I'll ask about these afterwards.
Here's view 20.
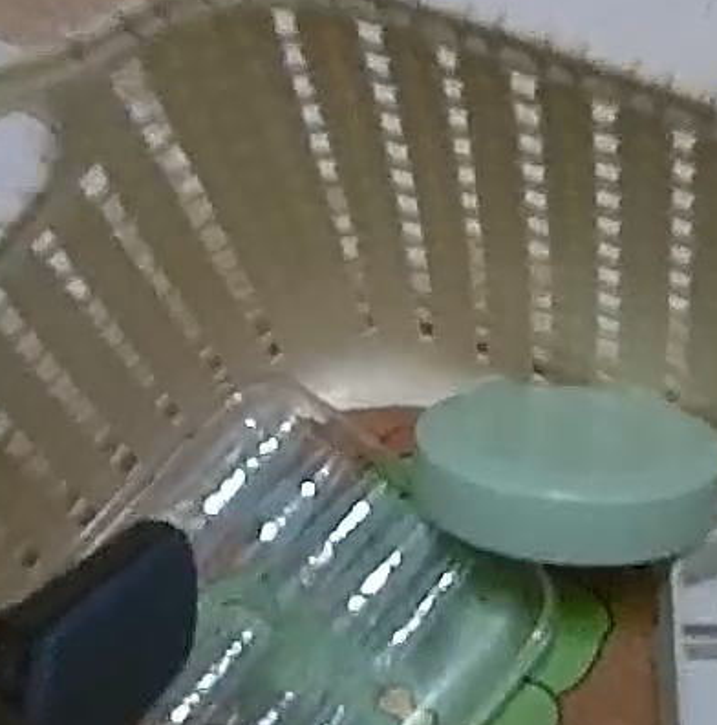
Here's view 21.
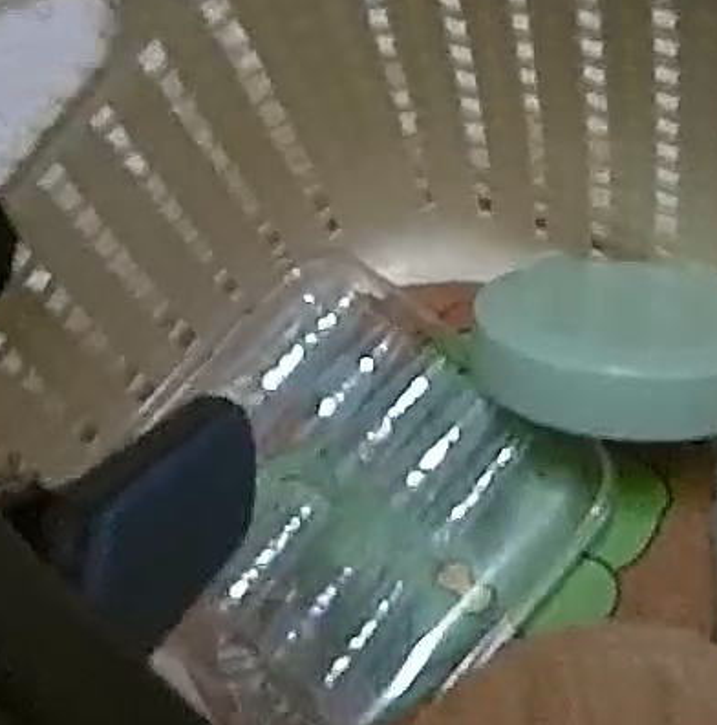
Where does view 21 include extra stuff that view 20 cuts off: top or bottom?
Bottom
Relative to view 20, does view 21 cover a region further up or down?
Down
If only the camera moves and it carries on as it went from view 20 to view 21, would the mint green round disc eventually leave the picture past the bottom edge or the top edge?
The top edge
